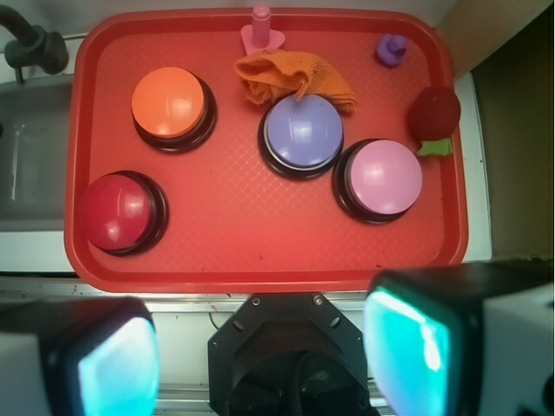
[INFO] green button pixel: can't see any green button
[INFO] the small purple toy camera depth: 29 cm
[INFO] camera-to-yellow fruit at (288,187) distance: yellow fruit not found
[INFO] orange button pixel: (171,103)
